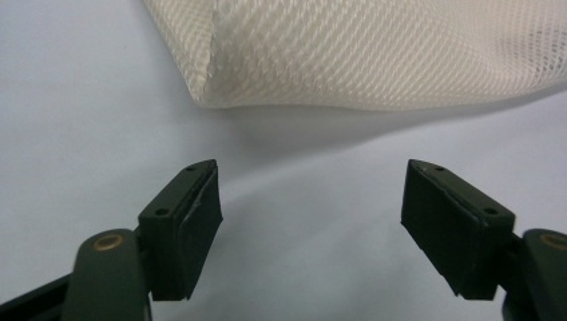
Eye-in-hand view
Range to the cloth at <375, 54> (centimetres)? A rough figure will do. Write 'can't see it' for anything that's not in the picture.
13 centimeters
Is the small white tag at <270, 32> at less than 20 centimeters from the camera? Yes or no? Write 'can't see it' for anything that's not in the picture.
can't see it
